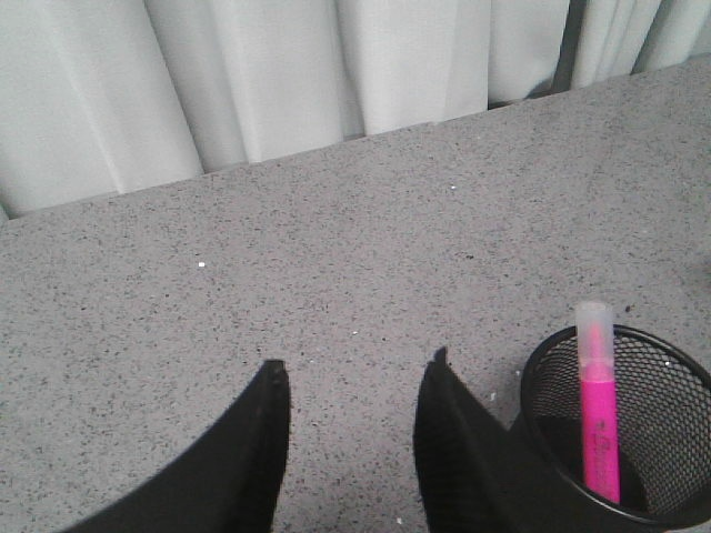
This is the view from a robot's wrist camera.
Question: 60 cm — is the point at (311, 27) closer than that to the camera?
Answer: Yep

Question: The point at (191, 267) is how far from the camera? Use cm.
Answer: 40.6 cm

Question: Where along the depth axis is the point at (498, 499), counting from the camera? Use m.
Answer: 0.074 m

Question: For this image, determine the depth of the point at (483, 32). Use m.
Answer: 0.478 m

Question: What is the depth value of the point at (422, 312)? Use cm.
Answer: 38.1 cm

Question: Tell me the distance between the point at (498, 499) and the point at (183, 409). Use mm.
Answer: 293 mm

